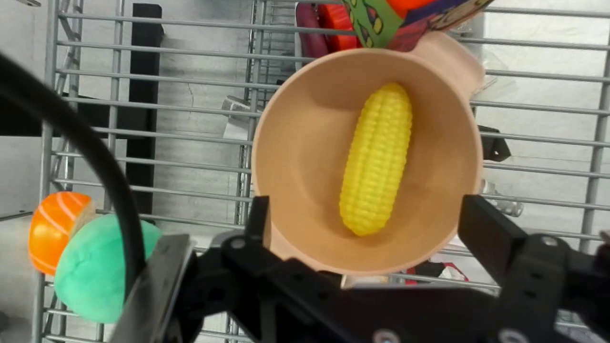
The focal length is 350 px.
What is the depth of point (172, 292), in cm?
8.9
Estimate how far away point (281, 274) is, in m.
0.090
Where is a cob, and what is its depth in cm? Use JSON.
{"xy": [380, 143], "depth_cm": 20.6}
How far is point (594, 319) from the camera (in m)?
0.111
